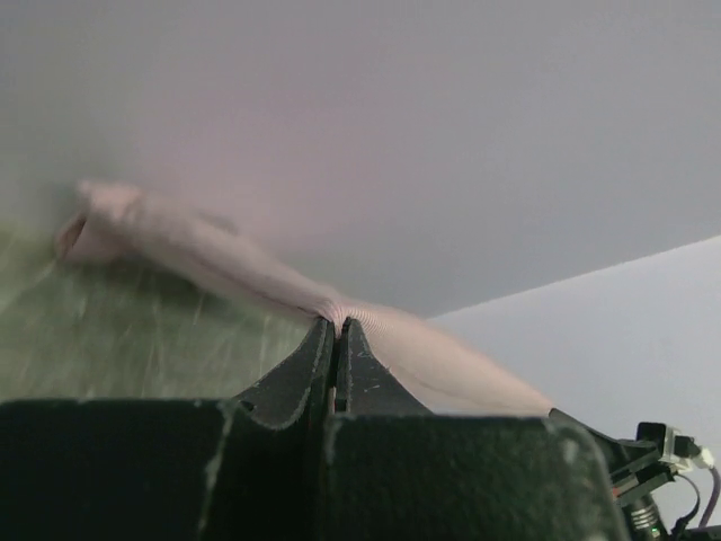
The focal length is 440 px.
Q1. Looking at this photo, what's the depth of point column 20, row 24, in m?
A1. The depth is 0.281 m.

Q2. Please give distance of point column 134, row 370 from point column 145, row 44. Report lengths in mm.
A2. About 383 mm.

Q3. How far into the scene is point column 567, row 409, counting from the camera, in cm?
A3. Maybe 84.1 cm.

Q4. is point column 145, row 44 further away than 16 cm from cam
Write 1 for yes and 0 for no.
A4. 1

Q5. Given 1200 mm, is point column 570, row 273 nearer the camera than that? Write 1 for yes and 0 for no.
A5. 1

